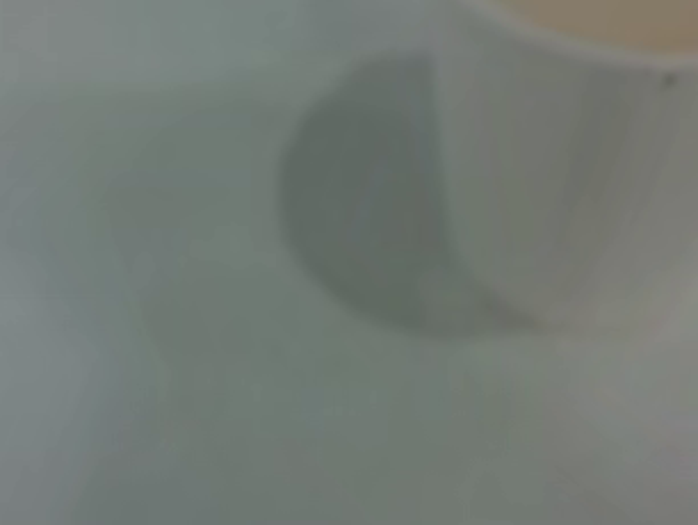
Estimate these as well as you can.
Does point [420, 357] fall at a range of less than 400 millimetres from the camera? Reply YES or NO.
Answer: YES
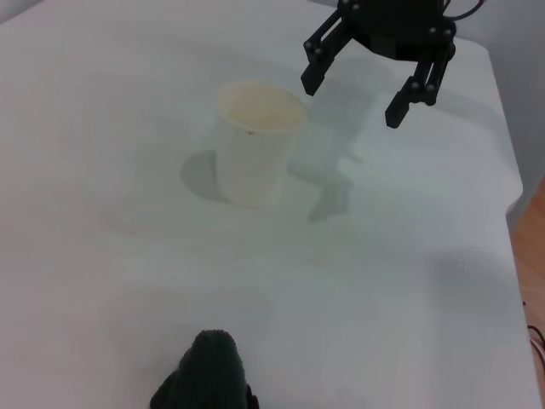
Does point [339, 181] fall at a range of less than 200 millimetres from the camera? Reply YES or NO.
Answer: NO
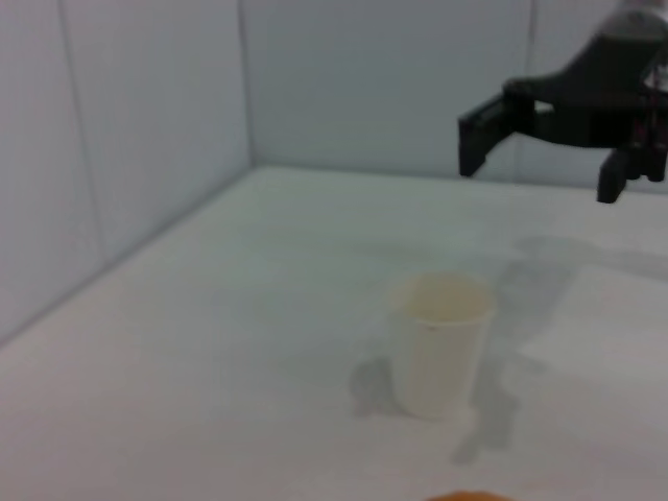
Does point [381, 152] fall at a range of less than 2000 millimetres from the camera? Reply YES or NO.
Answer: YES
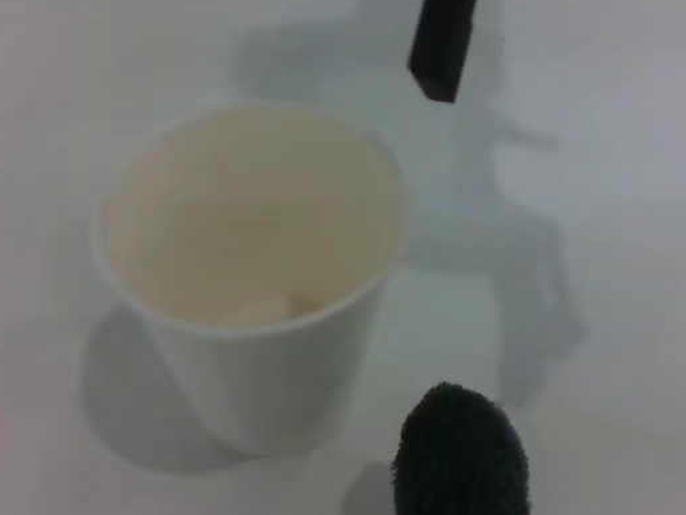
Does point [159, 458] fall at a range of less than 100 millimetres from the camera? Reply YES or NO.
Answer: NO
